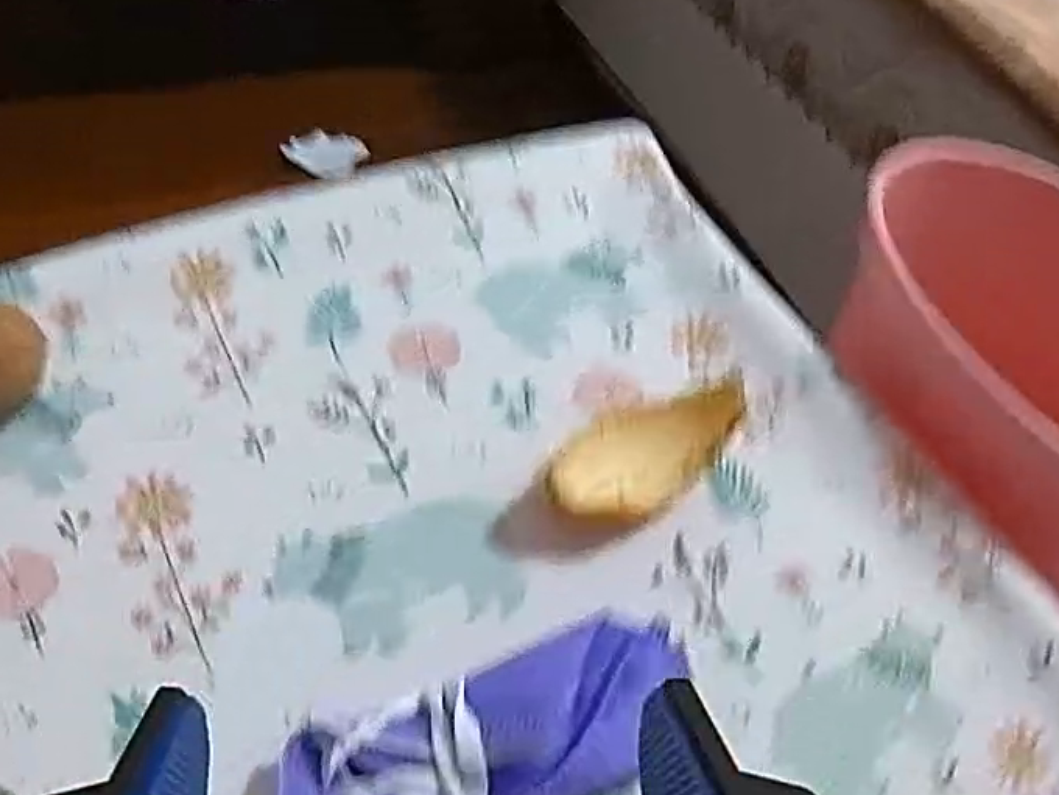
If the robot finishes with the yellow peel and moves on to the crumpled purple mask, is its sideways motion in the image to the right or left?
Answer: left
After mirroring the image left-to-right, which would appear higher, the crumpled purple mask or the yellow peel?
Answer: the yellow peel
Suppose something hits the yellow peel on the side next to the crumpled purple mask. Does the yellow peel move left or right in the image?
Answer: right
